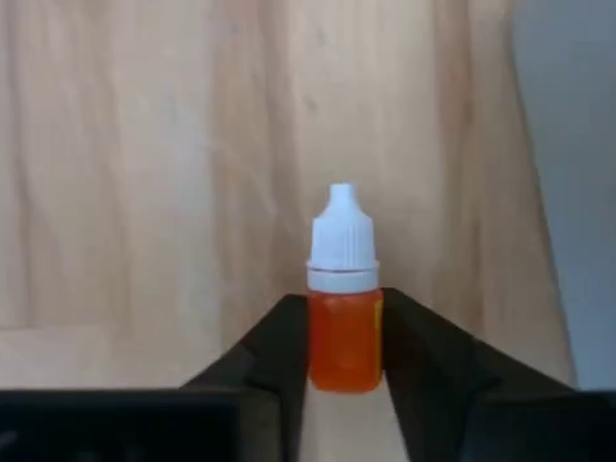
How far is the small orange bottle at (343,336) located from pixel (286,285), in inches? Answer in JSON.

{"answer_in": 1}

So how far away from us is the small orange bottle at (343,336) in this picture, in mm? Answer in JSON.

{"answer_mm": 94}

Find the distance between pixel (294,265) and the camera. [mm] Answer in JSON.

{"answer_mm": 110}

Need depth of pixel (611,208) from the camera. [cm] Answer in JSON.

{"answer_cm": 11}

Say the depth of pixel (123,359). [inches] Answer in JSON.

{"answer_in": 4}

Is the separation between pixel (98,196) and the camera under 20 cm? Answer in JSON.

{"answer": true}

